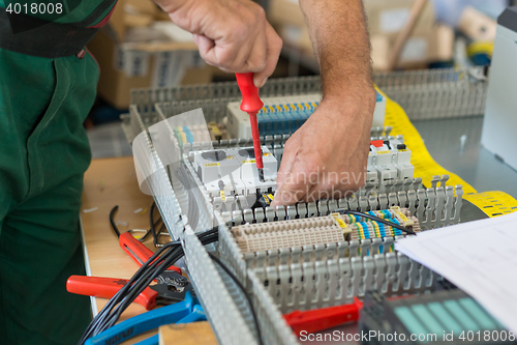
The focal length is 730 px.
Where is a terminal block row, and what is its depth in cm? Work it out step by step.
Location: (321, 229)
Edge pixels: (236, 239), (416, 221)
Span in pixels = √((416 - 236)² + (239 - 221)²) = 181 px
Physical span ≈ 21.6 cm
Distance = focal length · physical span / span in pixels = 730 · 21.6 / 181 = 87.1 cm
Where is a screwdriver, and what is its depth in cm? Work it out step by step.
Location: (251, 110)
Edge pixels: (245, 74), (263, 181)
Span in pixels = √((263 - 245)² + (181 - 74)²) = 109 px
Physical span ≈ 13.8 cm
Distance = focal length · physical span / span in pixels = 730 · 13.8 / 109 = 92.4 cm
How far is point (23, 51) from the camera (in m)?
0.944
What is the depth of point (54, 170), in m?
1.105
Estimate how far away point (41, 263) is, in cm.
115.8
